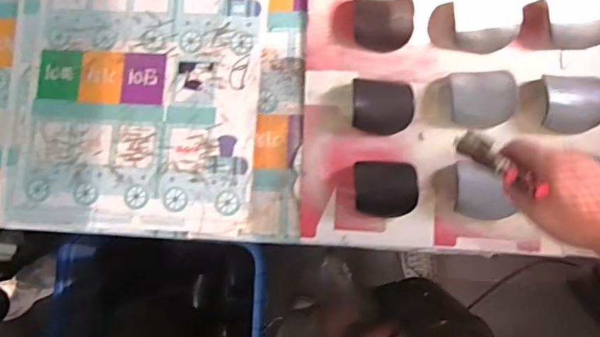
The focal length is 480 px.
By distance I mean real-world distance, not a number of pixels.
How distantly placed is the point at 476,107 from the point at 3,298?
4.741 feet

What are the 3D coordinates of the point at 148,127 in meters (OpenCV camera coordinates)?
(-0.249, -0.067, 0.787)

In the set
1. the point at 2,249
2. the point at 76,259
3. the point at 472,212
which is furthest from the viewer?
the point at 2,249

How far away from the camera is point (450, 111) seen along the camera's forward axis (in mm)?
728

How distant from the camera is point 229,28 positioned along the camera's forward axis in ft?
2.594

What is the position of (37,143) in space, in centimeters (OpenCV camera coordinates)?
(-43.5, -4.1, 79.9)

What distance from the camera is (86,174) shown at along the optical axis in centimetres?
78.4

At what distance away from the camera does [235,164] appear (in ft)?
2.487

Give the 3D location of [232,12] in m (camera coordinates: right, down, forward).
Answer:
(-0.112, -0.258, 0.792)

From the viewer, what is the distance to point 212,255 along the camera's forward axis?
134.5cm

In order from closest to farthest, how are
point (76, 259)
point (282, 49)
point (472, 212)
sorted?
1. point (472, 212)
2. point (282, 49)
3. point (76, 259)

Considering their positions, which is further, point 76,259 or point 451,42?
point 76,259

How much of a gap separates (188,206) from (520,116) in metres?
0.533

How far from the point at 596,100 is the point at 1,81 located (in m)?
0.953

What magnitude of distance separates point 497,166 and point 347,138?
1.035 ft

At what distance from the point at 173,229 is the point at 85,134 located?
22.1cm

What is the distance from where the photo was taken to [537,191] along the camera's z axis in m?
0.421

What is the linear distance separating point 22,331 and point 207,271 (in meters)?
0.676

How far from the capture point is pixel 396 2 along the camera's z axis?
0.732 metres

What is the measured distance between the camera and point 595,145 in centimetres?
70.9

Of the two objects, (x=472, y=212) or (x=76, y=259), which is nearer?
(x=472, y=212)

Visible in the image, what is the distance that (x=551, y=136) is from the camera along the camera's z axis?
0.709m

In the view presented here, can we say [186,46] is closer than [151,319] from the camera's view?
Yes
